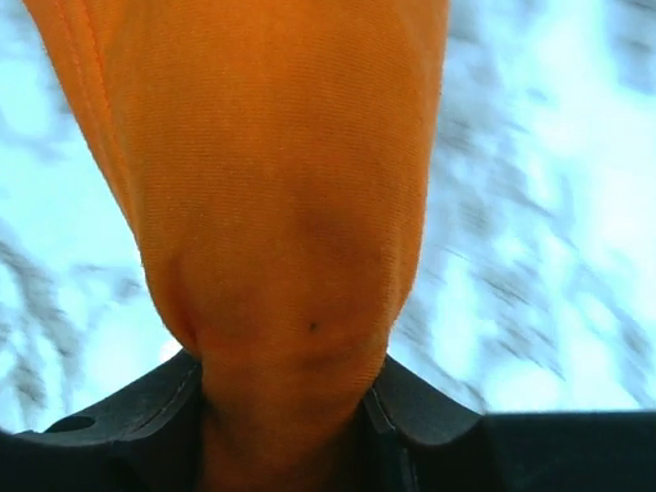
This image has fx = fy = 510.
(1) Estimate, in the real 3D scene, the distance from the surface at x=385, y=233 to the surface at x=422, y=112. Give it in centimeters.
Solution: 2.4
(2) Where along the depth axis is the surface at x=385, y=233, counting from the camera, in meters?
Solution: 0.090
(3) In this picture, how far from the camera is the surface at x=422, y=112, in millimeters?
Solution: 95
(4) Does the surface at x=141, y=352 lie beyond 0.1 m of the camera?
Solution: Yep.
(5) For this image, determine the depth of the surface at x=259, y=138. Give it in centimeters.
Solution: 8.1
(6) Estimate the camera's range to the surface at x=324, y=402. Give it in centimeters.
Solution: 9.3
